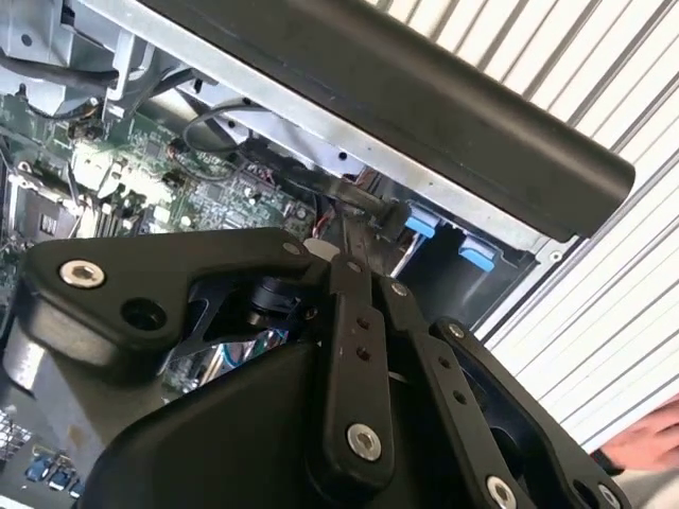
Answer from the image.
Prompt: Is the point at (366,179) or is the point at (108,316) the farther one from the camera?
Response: the point at (366,179)

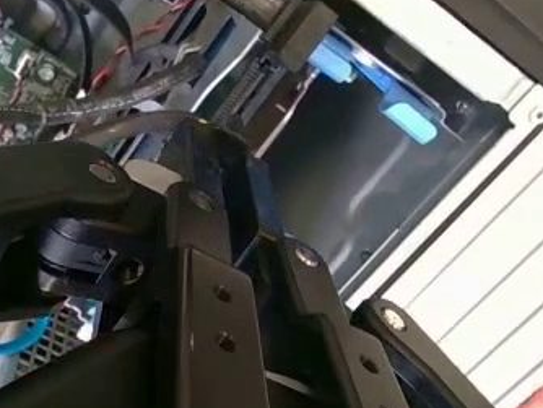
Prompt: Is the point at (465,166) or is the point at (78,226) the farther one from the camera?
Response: the point at (465,166)

